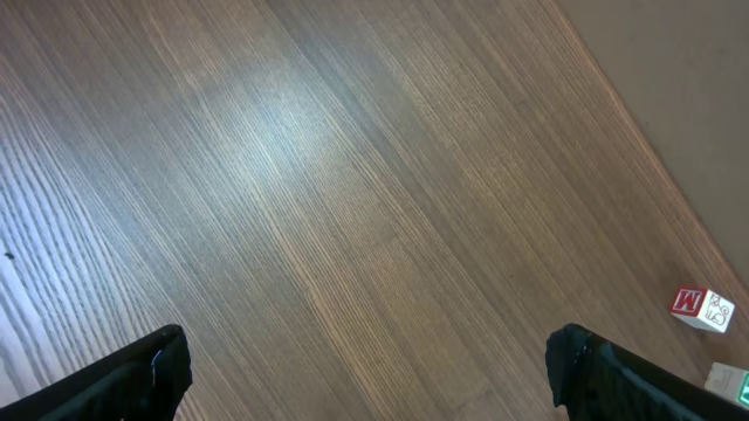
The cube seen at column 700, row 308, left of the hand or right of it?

I'd say right.

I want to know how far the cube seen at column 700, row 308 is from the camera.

The camera is 348 mm from the cube seen at column 700, row 308.

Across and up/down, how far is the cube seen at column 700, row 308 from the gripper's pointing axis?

The sideways and vertical offset from the gripper's axis to the cube seen at column 700, row 308 is 300 mm to the right and 161 mm down.

